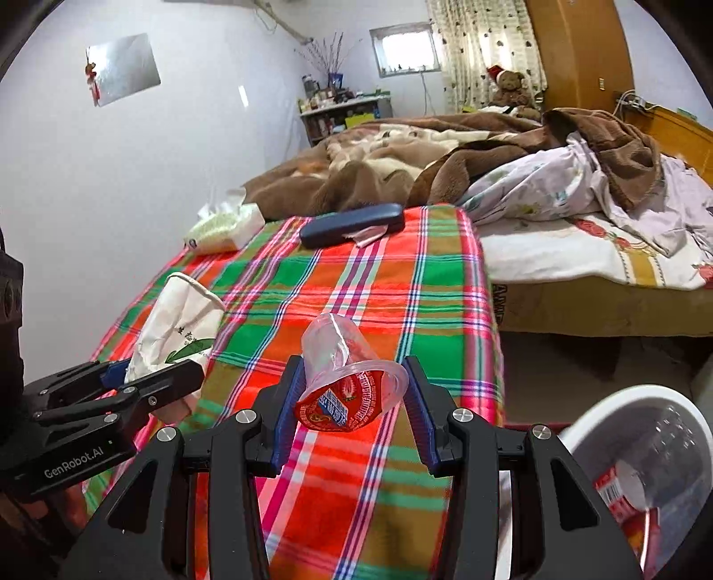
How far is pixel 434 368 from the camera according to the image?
195 mm

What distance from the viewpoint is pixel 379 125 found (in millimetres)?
1353

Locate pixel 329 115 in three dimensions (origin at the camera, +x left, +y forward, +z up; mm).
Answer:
(172, 2023, 1573)

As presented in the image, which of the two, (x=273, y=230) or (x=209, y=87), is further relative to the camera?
(x=209, y=87)

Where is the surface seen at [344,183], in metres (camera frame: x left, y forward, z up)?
(0.011, 0.549, 0.239)

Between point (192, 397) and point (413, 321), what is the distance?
184 millimetres

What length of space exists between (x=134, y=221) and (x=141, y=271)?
0.236m

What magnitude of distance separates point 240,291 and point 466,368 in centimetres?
28.2

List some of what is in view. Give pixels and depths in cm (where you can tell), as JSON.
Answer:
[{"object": "white round bin", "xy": [641, 473]}, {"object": "rumpled brown blanket", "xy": [401, 152], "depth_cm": 69.7}, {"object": "crushed plastic cup", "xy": [347, 379], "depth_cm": 9.0}, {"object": "plaid counter", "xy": [379, 286], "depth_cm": 28.2}, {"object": "red-and-green plaid cloth", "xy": [356, 286], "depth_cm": 29.2}, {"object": "dark blue oblong case", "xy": [352, 225], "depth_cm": 35.6}]

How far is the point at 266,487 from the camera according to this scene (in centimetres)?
15.0

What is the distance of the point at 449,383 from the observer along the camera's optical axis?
182 mm

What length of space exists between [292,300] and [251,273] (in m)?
0.107

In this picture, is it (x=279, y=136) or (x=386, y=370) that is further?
(x=279, y=136)

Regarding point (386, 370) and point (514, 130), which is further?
point (514, 130)

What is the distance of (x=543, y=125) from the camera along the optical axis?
0.550 m

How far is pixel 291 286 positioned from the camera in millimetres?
320

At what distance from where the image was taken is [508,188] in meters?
0.454

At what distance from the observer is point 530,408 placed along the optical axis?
47.7 centimetres
